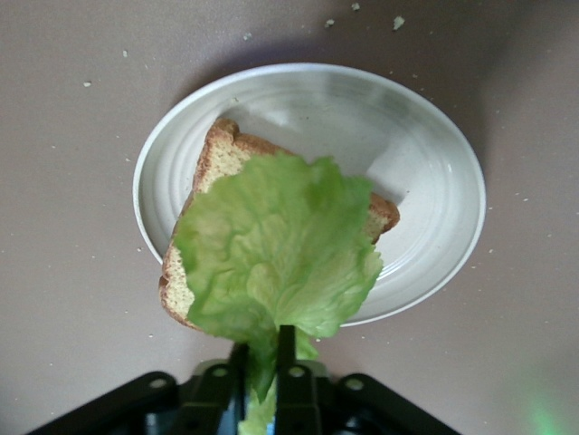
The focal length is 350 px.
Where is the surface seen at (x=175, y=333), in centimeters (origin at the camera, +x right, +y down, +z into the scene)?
(-11.8, 11.6, 35.6)

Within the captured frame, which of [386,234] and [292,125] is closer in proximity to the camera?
[292,125]

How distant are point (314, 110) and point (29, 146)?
178mm

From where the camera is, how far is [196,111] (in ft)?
0.56

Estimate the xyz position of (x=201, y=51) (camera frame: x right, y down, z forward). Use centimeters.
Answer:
(-4.4, -8.1, 16.8)

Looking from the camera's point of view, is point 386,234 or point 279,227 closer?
point 279,227

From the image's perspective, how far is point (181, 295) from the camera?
0.23m

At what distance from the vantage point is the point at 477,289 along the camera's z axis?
27.2 centimetres

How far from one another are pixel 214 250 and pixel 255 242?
1.8 centimetres

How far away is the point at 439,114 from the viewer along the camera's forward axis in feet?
0.50

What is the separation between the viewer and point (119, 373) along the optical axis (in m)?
0.44

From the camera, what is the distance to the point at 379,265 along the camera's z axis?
0.528ft

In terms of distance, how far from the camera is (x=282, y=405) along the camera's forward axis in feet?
0.31

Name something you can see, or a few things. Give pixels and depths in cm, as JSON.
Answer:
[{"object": "ruffled green lettuce leaf", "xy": [280, 254], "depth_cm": 14.9}, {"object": "beige plate", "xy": [416, 180], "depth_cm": 19.9}]

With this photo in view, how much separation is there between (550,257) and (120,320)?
37.6cm

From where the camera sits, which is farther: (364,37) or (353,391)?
(364,37)

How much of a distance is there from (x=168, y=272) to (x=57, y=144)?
0.10 m

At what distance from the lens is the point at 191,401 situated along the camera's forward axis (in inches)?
3.84
